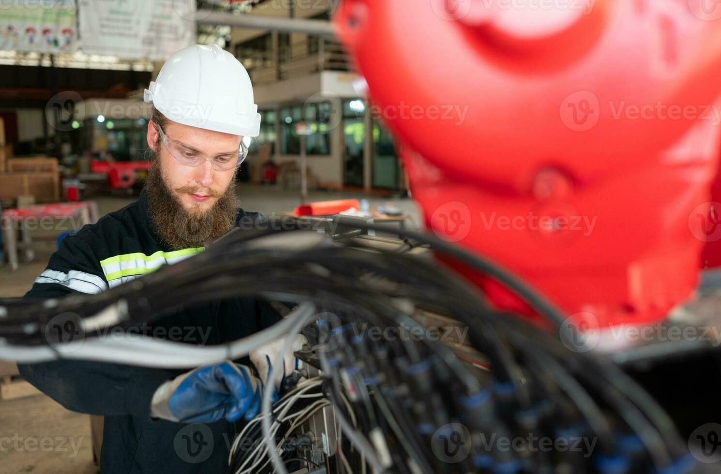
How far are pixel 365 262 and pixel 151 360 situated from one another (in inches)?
10.7

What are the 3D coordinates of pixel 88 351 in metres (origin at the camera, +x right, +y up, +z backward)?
(-0.29, -0.12, -0.58)

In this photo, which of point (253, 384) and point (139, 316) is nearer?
point (139, 316)

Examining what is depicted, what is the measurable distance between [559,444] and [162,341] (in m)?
0.45

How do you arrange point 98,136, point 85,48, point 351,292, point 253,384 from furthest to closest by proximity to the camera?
1. point 98,136
2. point 85,48
3. point 253,384
4. point 351,292

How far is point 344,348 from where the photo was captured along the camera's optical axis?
2.10 ft

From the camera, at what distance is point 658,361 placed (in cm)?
59

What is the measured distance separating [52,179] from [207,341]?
7.17m

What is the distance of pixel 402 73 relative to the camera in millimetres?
509

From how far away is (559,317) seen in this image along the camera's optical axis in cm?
48

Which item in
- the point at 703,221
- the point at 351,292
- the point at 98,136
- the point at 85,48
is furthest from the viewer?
the point at 98,136

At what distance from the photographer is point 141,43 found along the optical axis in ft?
15.6

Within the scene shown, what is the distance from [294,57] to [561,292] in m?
15.0

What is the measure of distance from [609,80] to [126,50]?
511 centimetres

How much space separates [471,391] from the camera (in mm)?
453

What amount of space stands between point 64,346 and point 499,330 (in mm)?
446

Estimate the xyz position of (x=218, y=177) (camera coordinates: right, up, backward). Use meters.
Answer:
(-0.39, 0.17, -1.49)

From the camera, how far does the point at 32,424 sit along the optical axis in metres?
3.09

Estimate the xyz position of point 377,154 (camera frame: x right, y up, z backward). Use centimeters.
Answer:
(42, 203, -1317)

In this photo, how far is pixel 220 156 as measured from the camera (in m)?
1.46

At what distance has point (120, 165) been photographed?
43.2ft

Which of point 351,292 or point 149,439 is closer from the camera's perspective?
point 351,292

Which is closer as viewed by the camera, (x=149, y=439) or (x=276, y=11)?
(x=149, y=439)
